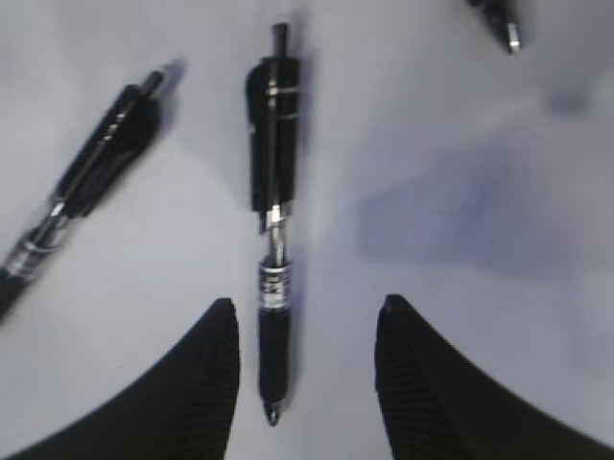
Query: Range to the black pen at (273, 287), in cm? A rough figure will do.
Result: 16 centimeters
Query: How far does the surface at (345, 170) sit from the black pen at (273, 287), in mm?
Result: 47 millimeters
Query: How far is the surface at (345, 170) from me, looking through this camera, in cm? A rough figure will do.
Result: 15 centimeters
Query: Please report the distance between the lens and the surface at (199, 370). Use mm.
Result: 84 millimeters
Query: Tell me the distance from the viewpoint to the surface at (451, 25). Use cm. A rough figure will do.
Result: 13 centimeters
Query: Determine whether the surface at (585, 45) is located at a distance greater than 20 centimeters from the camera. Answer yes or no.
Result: no
